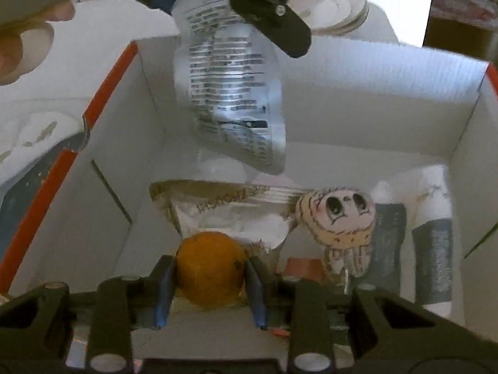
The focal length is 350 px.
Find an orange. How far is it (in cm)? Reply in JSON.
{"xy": [211, 267], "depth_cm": 12.6}
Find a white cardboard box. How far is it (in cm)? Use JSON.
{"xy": [470, 126], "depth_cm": 21.4}
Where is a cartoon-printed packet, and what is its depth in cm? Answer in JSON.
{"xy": [342, 223], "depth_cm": 18.0}
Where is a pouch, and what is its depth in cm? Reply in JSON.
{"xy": [233, 93], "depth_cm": 17.6}
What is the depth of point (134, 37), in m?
0.467
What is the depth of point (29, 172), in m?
0.340
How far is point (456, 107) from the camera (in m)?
0.215
